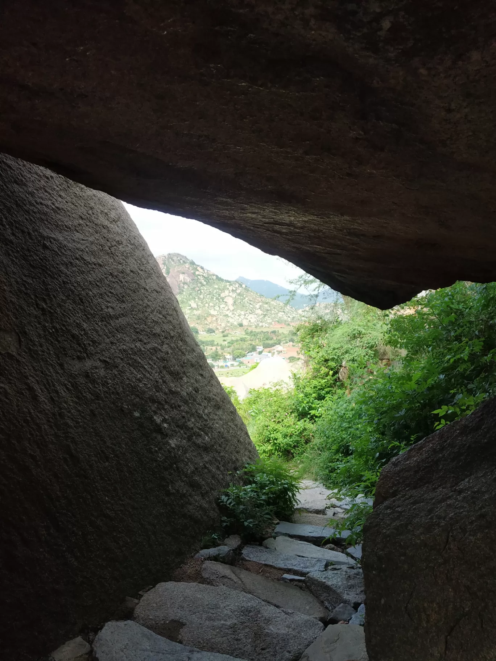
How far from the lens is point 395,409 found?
4711 mm

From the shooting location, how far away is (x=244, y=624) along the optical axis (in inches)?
121

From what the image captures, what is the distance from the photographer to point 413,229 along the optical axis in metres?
2.32

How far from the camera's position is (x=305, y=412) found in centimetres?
1071

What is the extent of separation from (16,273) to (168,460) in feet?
6.24

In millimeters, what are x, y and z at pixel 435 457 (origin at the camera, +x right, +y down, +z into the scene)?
(864, 586, 2268)

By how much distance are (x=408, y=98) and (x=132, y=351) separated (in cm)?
323

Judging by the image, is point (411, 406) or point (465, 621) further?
point (411, 406)

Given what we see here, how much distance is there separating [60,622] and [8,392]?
4.55 feet

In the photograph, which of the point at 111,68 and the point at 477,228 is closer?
the point at 111,68

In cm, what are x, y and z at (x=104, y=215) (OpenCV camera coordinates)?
(-134, -107, 459)

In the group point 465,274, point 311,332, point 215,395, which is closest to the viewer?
point 465,274

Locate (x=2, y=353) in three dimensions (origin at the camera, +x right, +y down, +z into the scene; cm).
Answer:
(-153, 15, 307)

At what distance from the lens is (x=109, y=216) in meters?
4.68

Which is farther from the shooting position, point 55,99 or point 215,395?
point 215,395

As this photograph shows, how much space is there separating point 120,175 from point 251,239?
1.06 m

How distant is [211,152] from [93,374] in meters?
2.32

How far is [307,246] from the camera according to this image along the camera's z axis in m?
2.91

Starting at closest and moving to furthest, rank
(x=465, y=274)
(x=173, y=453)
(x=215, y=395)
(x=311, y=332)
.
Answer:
1. (x=465, y=274)
2. (x=173, y=453)
3. (x=215, y=395)
4. (x=311, y=332)

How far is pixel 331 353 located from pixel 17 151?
9.30m

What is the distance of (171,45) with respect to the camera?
1354 millimetres

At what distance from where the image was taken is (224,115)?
1.61 metres

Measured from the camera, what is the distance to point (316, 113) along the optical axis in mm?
1557
